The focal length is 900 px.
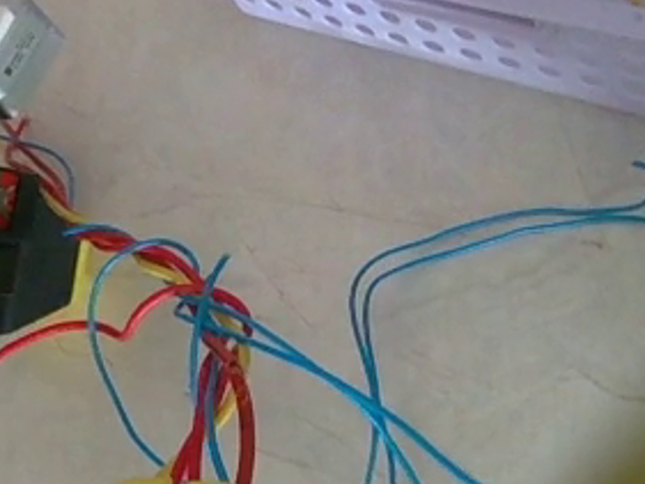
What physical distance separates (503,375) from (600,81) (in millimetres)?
107

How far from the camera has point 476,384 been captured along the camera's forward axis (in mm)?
332

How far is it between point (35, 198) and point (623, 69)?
0.663 feet

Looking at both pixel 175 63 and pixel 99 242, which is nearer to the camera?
pixel 99 242

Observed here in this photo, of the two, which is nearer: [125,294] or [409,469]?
[409,469]

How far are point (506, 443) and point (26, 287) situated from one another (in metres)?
0.173

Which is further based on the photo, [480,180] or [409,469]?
[480,180]

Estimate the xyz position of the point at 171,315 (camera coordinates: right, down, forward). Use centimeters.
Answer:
(-6.3, 3.1, 37.4)

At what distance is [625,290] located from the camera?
329 millimetres

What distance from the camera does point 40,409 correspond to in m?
0.375

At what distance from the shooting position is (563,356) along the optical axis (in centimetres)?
32.7

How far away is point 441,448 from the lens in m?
0.327

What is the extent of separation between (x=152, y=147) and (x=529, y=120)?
6.36 inches

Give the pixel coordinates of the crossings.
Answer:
(212, 326)

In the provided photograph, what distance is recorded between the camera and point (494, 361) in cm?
33.3

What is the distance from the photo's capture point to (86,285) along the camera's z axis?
372 millimetres

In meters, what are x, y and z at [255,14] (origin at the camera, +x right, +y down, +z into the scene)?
(-0.030, -0.104, 0.408)

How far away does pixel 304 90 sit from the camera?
1.290ft
